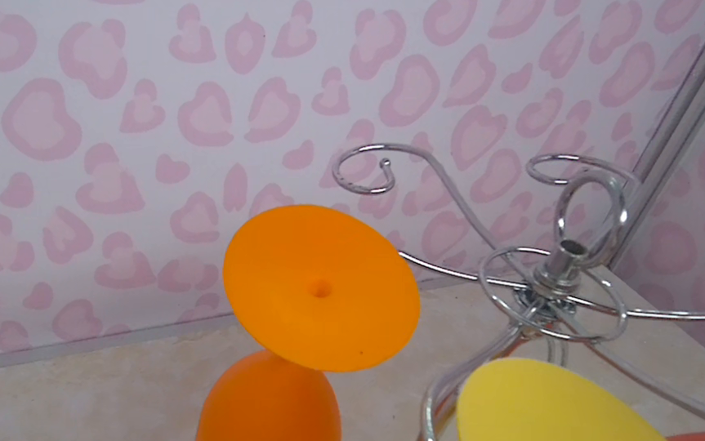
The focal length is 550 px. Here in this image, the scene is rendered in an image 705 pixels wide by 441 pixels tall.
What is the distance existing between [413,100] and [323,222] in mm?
458

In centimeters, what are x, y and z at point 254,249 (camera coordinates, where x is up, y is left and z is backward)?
(-1.1, 4.0, -21.5)

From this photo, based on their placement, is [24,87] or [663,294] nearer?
[24,87]

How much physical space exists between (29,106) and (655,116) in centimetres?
78.0

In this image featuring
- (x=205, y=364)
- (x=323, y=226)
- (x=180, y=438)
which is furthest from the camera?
(x=205, y=364)

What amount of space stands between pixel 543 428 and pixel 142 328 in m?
0.561

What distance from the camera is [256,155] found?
60.4 centimetres

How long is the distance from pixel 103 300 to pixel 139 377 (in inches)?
3.99

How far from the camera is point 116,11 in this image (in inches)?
18.47

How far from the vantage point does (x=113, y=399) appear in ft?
1.716

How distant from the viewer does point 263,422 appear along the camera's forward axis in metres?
0.259

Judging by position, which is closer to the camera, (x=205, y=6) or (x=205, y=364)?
(x=205, y=6)

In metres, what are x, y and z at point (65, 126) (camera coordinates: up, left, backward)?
(0.086, 0.270, -0.487)

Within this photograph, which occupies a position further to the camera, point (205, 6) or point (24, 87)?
point (205, 6)

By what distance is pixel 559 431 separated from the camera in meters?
0.172

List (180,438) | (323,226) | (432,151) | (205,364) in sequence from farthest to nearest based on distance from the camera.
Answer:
(432,151), (205,364), (180,438), (323,226)

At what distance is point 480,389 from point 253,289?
8.3cm

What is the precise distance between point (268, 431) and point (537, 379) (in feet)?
0.431

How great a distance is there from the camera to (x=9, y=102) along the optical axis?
1.483 ft

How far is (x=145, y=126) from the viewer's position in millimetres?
527

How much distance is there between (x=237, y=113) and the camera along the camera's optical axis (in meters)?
0.570

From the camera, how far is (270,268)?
8.29 inches

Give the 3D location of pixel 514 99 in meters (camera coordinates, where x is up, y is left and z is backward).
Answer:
(0.125, -0.175, -0.741)
